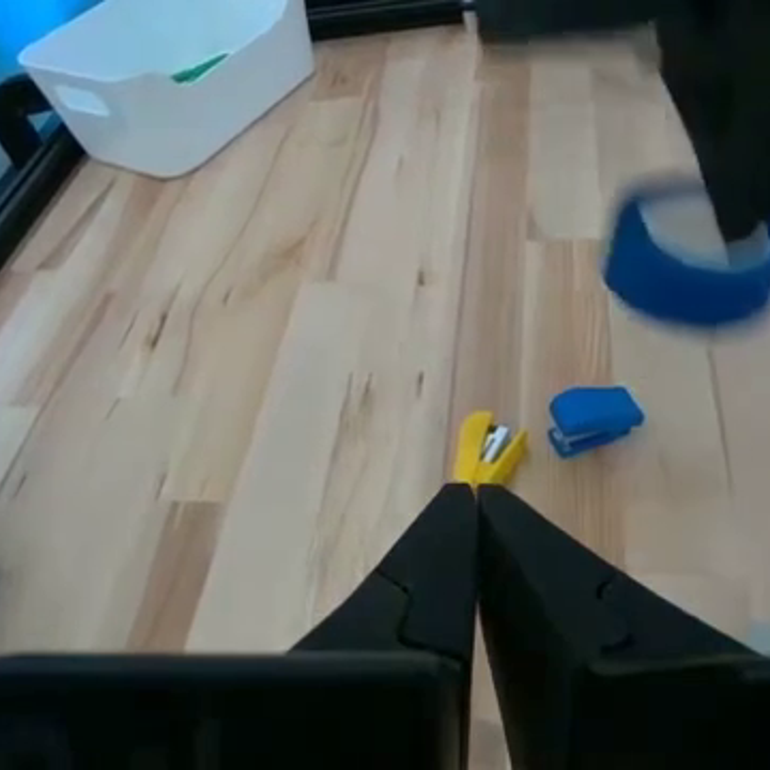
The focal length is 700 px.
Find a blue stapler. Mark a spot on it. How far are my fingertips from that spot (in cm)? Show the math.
Where the fingertips would meet: at (477, 512), depth ≈ 11.0 cm
Blue stapler: at (595, 413), depth ≈ 29.6 cm
Forward = object depth − fingertip depth = 29.6 − 11.0 = 18.6 cm
Right of the fingertips ≈ 6.8 cm
Down from the fingertips ≈ -1.0 cm
Total distance = √(forward² + right² + down²) = √(18.6² + 6.8² + (-1.0)²) = 19.8 cm
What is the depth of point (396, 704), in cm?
3.5
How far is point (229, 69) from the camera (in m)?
0.501
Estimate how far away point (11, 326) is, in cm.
43.5
